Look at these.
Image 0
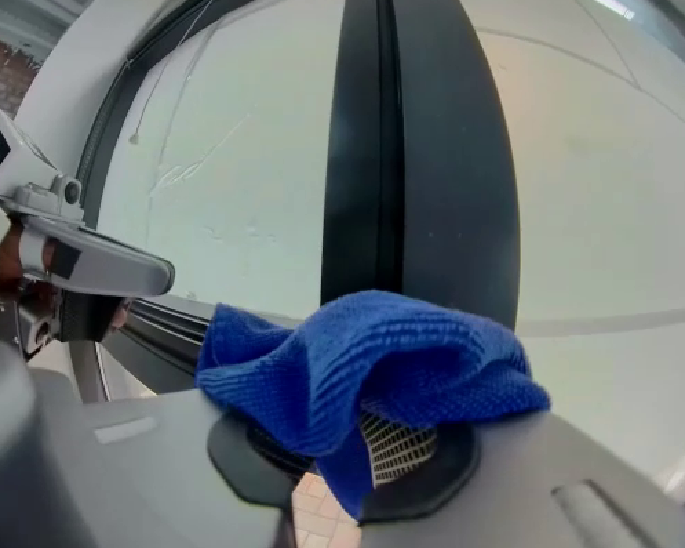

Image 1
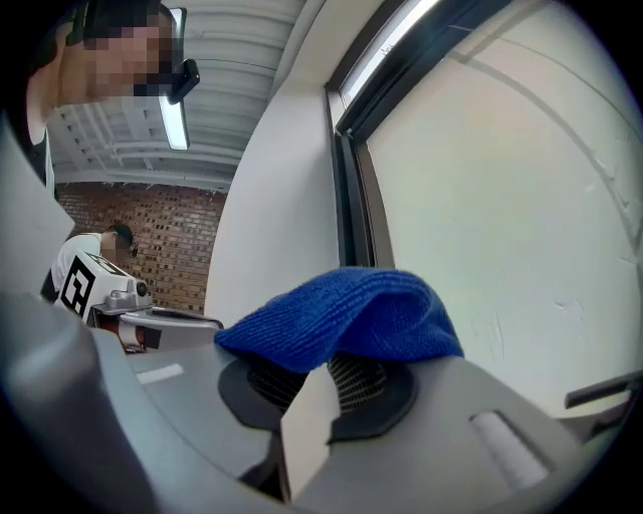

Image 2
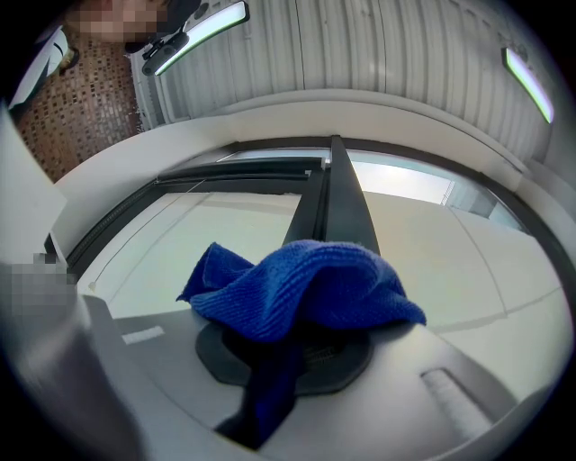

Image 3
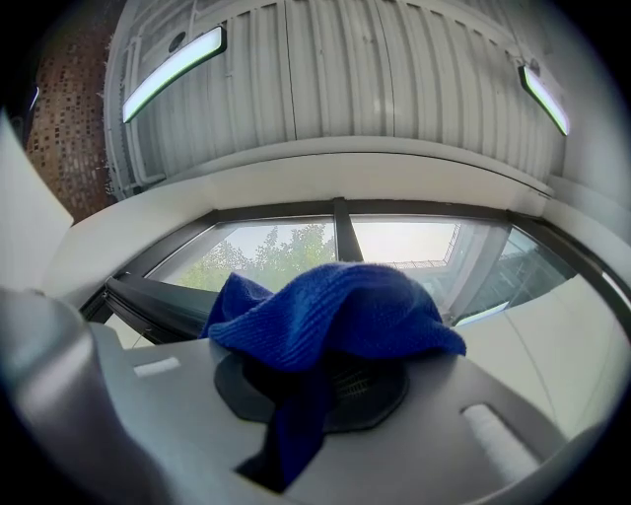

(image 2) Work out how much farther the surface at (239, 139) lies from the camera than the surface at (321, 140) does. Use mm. 167 millimetres.
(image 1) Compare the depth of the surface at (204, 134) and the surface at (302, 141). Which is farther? The surface at (204, 134) is further away.
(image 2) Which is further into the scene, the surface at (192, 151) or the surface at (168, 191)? The more distant is the surface at (192, 151).
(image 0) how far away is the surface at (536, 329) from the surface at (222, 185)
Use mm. The distance is about 419 millimetres.
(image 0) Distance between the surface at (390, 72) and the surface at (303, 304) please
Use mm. Just about 221 millimetres.
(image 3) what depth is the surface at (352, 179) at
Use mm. I'd say 872 millimetres.
